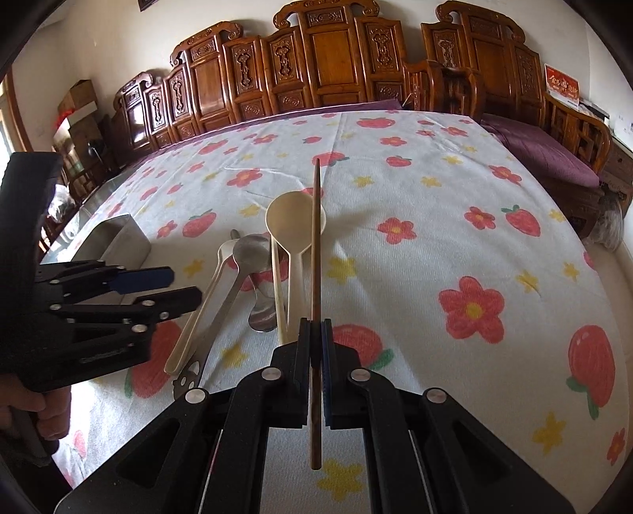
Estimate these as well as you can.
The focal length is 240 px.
Can you measure pixel (147, 302) to pixel (335, 212)?
[a] 0.130 m [b] 0.188 m [c] 0.089 m [d] 0.272 m
[b]
Can you measure pixel (453, 298) to pixel (131, 316)?
[a] 0.422 m [b] 0.207 m [c] 0.857 m [d] 1.743 m
[b]
Can you measure pixel (398, 314) to pixel (278, 343)?
[a] 0.040 m [b] 0.019 m [c] 0.085 m
[c]
nearer the camera? pixel (191, 379) or pixel (131, 316)
[a] pixel (131, 316) [b] pixel (191, 379)
[a]
Okay, pixel (398, 314) versus pixel (335, 212): which one's closer to the camera?
[a] pixel (335, 212) [b] pixel (398, 314)
[b]
Can you tell me which is farther away, pixel (278, 343) or pixel (147, 302)?
[a] pixel (147, 302) [b] pixel (278, 343)
[b]
How far from the camera would you say pixel (453, 298) is?
[a] 0.675 m [b] 0.157 m [c] 0.325 m [d] 0.075 m
[b]
